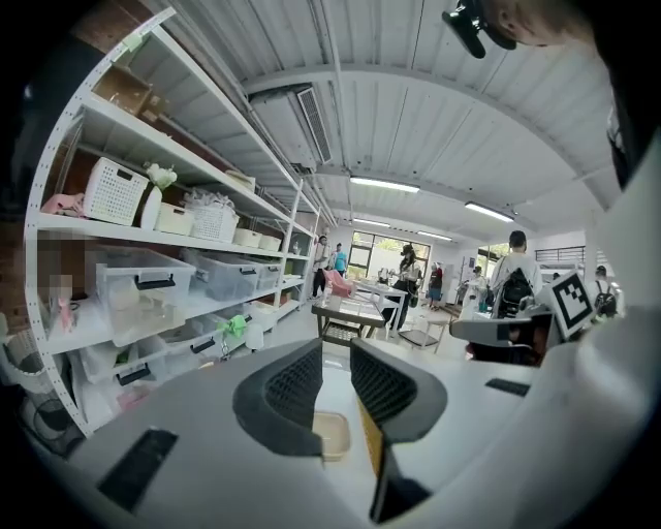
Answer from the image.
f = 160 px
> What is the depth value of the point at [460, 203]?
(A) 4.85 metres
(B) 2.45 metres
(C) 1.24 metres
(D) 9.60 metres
(B) 2.45 metres
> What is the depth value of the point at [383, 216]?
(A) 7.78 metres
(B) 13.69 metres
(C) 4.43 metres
(C) 4.43 metres
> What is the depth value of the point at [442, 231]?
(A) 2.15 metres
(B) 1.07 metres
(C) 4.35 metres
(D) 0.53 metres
(C) 4.35 metres
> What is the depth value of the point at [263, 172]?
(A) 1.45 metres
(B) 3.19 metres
(A) 1.45 metres
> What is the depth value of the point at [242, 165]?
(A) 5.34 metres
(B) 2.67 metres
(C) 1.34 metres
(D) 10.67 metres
(C) 1.34 metres
